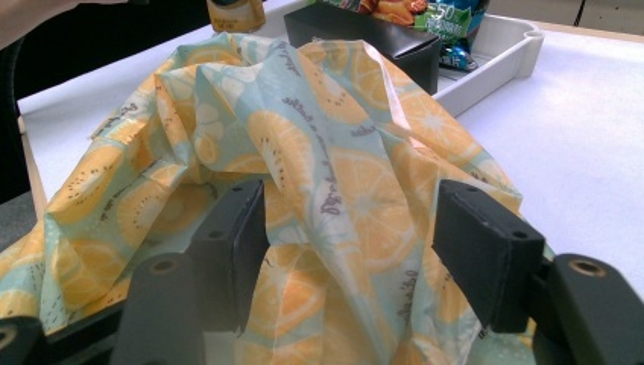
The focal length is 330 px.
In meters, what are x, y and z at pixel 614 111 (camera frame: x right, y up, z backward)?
(0.226, 0.054, -0.253)

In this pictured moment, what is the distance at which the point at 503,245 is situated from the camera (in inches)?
2.66

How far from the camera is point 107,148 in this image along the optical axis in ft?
0.602

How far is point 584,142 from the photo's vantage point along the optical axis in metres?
0.234

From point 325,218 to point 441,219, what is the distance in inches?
1.57

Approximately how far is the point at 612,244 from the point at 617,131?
10.9 centimetres

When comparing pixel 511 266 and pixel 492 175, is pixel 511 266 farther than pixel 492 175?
No

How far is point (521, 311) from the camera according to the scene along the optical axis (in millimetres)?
71

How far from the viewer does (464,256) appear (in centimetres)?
8.3

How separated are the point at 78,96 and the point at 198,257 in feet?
1.614

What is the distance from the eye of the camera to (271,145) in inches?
4.74

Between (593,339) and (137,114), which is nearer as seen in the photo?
(593,339)

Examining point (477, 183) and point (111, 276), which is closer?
point (477, 183)

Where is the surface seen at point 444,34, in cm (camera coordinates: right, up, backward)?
(11.3, 13.6, -30.3)

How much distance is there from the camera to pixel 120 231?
0.183 m

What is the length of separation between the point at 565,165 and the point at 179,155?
0.251 metres

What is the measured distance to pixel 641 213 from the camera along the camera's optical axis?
0.187 m
